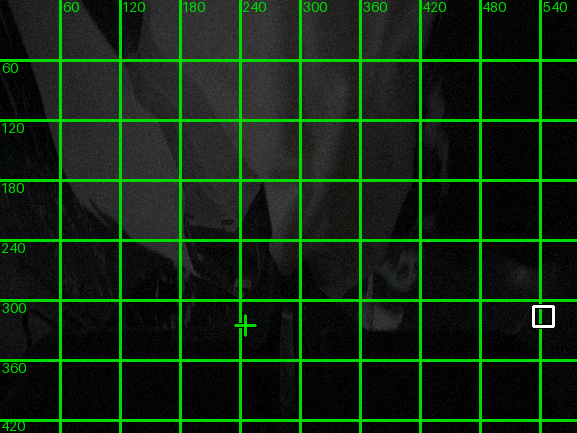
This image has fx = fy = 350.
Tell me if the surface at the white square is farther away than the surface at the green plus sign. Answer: Yes
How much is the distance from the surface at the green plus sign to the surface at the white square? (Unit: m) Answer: Roughly 0.115 m
